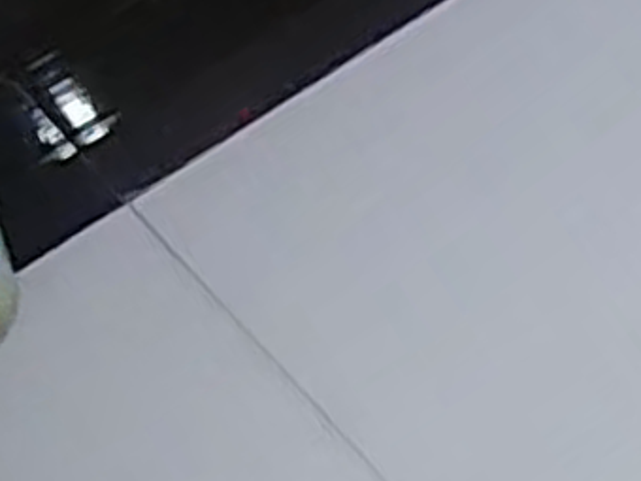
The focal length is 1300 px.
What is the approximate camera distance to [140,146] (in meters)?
1.197

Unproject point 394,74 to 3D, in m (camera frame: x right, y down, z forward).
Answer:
(0.062, -0.137, 1.078)

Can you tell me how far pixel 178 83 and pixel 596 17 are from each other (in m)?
0.376

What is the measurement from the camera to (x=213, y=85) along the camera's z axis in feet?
3.990

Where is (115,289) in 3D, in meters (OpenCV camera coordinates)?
(-0.153, 0.037, 0.976)

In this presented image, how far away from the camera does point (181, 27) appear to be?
1152 mm

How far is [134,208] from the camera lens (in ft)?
3.252

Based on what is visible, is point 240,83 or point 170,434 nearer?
point 170,434

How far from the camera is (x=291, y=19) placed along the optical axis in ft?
3.996

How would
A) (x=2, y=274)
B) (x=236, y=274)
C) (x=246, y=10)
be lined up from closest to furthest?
(x=2, y=274) < (x=236, y=274) < (x=246, y=10)

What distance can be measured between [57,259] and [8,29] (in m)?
0.190

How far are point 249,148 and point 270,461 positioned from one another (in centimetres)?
24.7

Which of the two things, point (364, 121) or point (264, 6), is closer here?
point (364, 121)

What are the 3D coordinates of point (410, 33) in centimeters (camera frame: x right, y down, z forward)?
(7.5, -17.4, 109.6)

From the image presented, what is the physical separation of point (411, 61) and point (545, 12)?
0.408 feet

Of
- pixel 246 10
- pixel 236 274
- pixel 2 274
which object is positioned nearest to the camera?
pixel 2 274

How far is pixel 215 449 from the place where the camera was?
3.206ft

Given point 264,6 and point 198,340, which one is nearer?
point 198,340

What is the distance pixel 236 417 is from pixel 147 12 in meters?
0.365

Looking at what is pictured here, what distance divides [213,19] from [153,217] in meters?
0.251

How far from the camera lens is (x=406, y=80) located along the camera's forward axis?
1.079m

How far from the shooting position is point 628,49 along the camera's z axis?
109.6 centimetres

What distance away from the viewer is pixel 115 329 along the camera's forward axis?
3.198 ft
